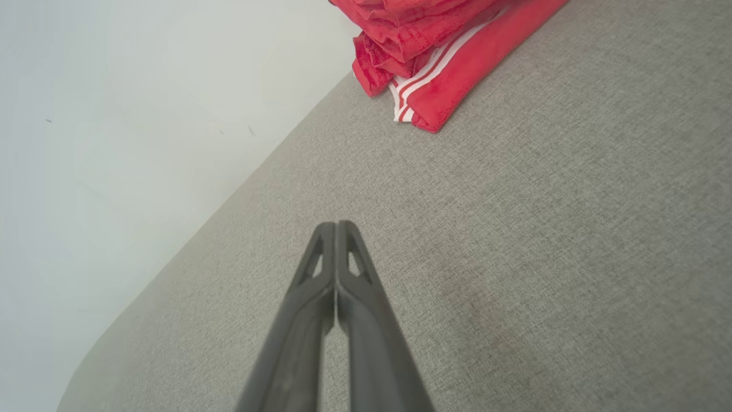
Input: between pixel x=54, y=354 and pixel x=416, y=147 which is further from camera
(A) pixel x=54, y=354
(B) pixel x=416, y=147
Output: (A) pixel x=54, y=354
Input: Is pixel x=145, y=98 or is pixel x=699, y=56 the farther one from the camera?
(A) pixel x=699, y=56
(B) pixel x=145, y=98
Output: (B) pixel x=145, y=98
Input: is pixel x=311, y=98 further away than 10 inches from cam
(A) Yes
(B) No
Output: (A) Yes
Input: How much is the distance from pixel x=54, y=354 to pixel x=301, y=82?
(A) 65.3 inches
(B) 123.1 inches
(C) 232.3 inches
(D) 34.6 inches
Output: (D) 34.6 inches
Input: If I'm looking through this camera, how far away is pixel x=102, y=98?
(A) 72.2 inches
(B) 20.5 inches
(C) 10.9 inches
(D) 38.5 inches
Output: (B) 20.5 inches
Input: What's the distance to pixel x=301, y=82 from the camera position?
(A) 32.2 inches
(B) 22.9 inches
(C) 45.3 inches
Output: (B) 22.9 inches
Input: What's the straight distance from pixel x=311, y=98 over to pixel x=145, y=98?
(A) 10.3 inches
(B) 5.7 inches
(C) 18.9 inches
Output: (A) 10.3 inches
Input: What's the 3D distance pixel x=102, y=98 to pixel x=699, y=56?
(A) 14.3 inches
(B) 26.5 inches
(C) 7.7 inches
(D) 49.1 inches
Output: (B) 26.5 inches
